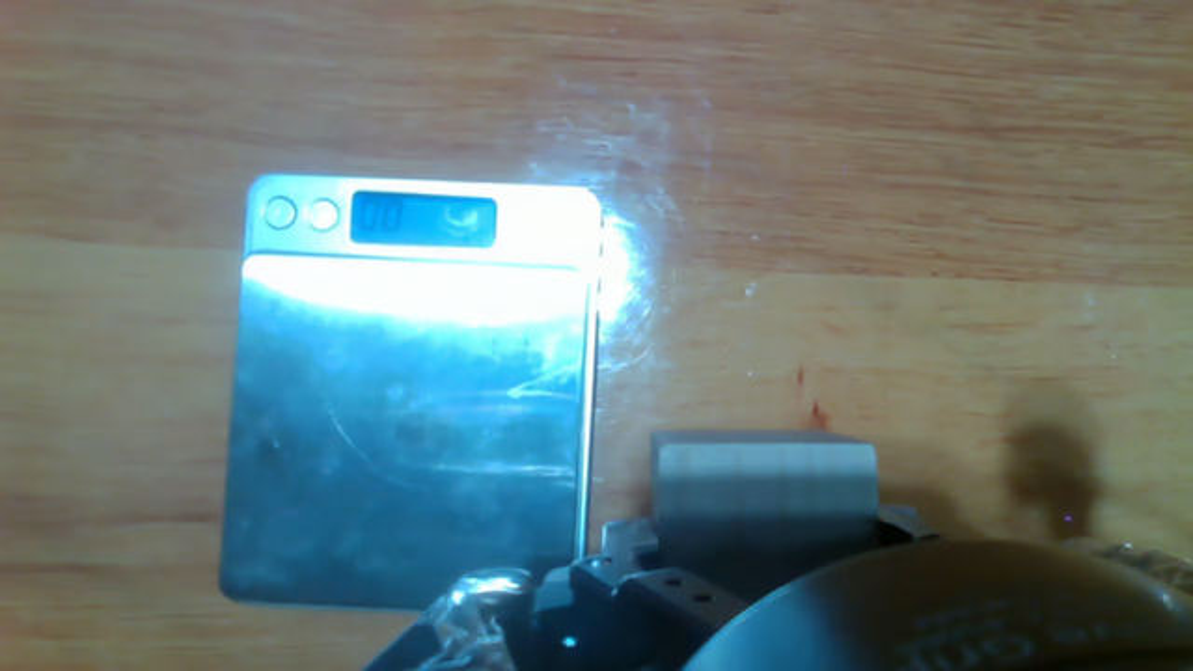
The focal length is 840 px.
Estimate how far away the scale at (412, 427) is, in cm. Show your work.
Actual size ≈ 12.6 cm
Opposite edges: (400, 609), (421, 181)
Size in the image = √((421 - 400)² + (609 - 181)²) = 429 px
Depth = focal length · actual size / size in the image = 840 · 12.6 / 429 = 24.7 cm
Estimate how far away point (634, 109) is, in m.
0.26
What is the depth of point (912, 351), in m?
0.26
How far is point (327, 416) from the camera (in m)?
0.25
